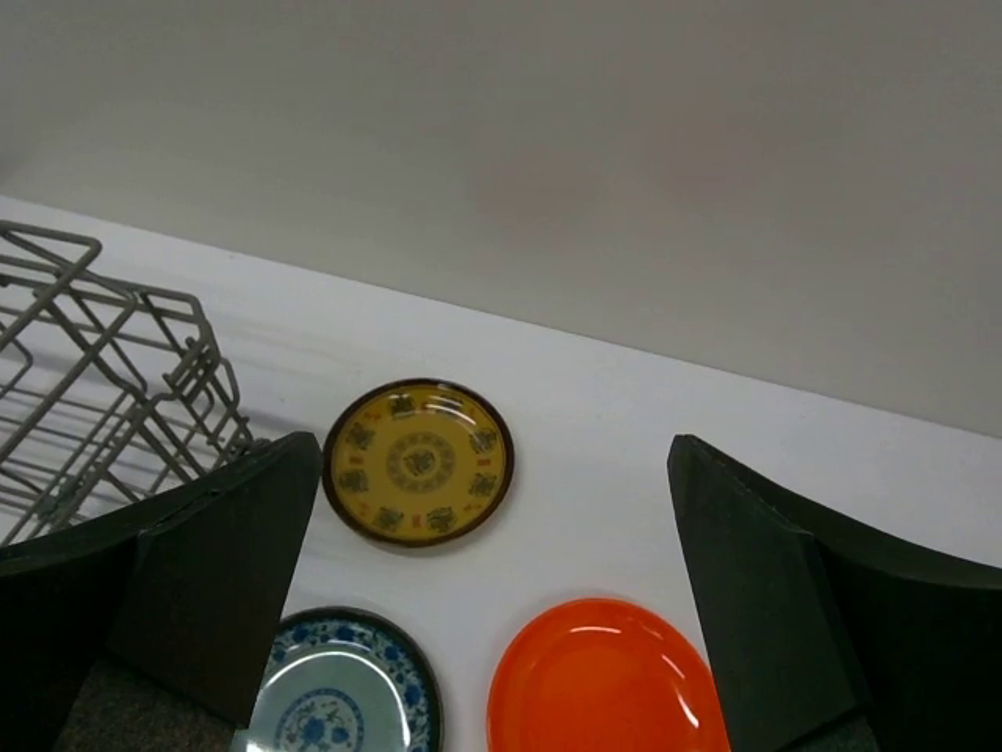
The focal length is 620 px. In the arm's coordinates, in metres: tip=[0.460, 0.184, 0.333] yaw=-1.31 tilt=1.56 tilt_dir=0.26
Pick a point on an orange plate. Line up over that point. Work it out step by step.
Orange plate: at (600, 677)
Where the gripper would land: (485, 708)
Gap right in the image ~ 0.076 m
Gap up in the image ~ 0.021 m
Image right, in the arm's axes = (cos(yaw), sin(yaw)) = (cos(-1.31), sin(-1.31)) = (0.258, -0.966)
Image up, in the arm's axes = (-sin(yaw), cos(yaw)) = (0.966, 0.258)
Move = gap right * image right + gap up * image up = 0.076 * (0.258, -0.966) + 0.021 * (0.966, 0.258) = (0.040, -0.068) m
New position = tip + move = (0.460, 0.184) + (0.040, -0.068) = (0.500, 0.116) m
Distance to move = sqrt(0.040**2 + (-0.068)**2) = 0.079 m
Lined up before the move (within 0.02 m)? 0.079 >= 0.02, so no
